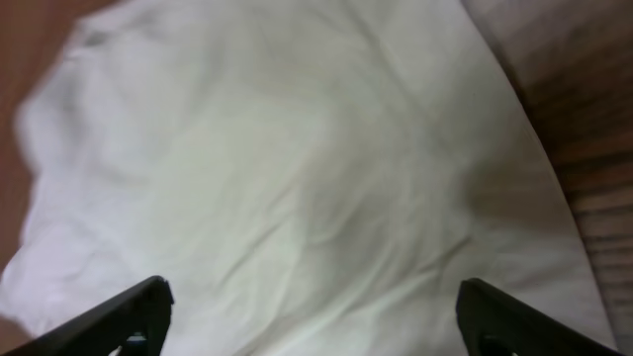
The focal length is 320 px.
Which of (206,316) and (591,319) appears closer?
(591,319)

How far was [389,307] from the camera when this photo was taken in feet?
0.525

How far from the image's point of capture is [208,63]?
0.559 feet

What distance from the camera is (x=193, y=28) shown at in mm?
168

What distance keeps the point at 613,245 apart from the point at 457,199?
0.166 ft

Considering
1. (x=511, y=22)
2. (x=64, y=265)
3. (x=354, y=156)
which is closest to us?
(x=511, y=22)

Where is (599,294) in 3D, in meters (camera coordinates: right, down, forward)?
(0.103, 0.042, 0.114)

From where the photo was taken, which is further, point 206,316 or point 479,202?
point 206,316

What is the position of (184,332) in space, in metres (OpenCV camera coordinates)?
(-0.107, 0.130, 0.264)

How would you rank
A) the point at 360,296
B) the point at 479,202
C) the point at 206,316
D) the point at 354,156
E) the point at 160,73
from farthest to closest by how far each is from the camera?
the point at 206,316
the point at 160,73
the point at 360,296
the point at 354,156
the point at 479,202

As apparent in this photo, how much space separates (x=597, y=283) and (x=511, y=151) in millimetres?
56

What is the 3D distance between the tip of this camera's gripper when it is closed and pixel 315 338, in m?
0.116

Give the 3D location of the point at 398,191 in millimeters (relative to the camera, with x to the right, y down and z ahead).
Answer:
(37, 6, 140)

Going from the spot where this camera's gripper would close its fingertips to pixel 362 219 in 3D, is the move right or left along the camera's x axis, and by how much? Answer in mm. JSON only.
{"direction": "right", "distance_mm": 23}

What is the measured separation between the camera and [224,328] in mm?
238

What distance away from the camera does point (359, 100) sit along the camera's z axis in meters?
0.136

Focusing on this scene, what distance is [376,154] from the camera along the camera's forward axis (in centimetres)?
14.0

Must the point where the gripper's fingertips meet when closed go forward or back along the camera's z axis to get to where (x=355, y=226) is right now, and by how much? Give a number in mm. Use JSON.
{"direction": "forward", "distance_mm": 61}

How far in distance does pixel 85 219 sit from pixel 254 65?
24.5cm

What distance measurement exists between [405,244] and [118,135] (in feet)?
0.691

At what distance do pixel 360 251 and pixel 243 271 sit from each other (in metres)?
0.086

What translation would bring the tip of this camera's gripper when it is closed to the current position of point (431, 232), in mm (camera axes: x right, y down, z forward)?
(51, -11, 43)

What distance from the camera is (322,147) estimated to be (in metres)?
0.151

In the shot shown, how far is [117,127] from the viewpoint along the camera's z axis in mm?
228

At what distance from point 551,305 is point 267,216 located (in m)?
0.135

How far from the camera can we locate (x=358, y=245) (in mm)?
158

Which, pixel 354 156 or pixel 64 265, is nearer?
pixel 354 156
